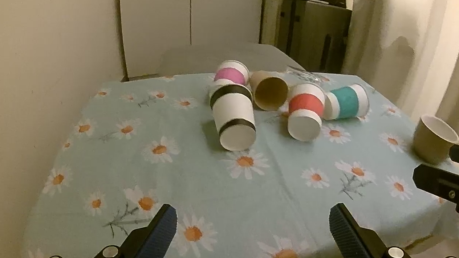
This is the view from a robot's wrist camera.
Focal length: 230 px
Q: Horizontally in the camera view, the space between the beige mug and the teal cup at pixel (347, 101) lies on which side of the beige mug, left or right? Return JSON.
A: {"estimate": "left"}
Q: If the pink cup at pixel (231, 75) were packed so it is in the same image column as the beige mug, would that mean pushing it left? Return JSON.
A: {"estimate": "no"}
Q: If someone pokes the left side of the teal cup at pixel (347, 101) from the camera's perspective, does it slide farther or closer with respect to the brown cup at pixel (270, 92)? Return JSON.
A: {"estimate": "farther"}
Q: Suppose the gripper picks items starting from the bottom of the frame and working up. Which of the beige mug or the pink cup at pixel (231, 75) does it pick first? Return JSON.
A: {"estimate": "the beige mug"}
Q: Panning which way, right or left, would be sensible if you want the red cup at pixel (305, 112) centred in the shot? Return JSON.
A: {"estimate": "right"}
